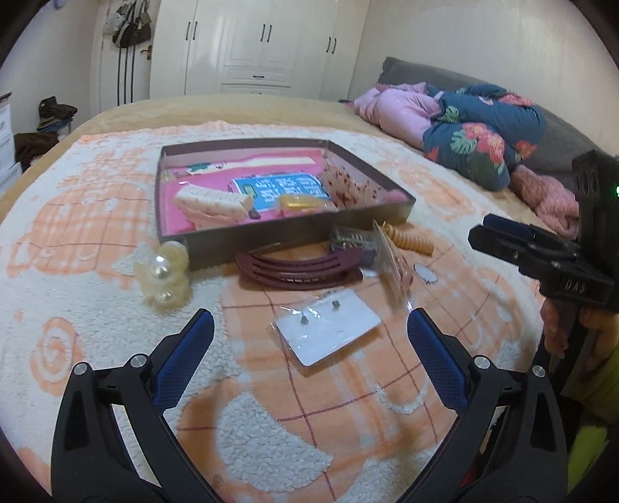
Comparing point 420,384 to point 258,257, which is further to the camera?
point 258,257

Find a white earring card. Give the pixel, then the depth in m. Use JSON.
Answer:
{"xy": [329, 333], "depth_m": 0.147}

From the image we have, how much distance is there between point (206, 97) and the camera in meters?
1.08

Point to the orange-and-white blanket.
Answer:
(78, 294)

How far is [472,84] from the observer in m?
1.12

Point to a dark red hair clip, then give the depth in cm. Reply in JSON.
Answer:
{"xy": [298, 266], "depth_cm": 19.8}

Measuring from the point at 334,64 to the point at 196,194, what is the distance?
9.878 ft

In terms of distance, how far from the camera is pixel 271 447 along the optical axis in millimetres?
92

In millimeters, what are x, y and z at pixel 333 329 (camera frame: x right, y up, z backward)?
(16, -55, -150)

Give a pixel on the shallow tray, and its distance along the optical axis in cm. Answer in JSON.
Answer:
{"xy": [270, 231], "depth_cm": 19.8}

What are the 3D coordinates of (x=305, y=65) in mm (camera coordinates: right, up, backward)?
(-39, 2085, -2170)

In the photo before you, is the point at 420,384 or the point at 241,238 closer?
the point at 420,384

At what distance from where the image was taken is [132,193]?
0.24m

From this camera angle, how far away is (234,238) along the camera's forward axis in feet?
0.60

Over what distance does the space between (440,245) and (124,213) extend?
39.2cm

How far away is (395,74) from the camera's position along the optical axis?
1651mm

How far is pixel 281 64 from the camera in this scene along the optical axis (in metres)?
2.08

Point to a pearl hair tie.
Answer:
[164,273]

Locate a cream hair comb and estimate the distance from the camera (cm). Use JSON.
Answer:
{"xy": [212, 201], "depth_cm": 19.7}

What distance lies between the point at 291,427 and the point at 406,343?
103 mm

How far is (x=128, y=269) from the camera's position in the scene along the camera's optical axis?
16.0 centimetres

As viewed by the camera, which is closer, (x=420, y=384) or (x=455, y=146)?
(x=420, y=384)

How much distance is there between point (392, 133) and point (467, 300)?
919 millimetres
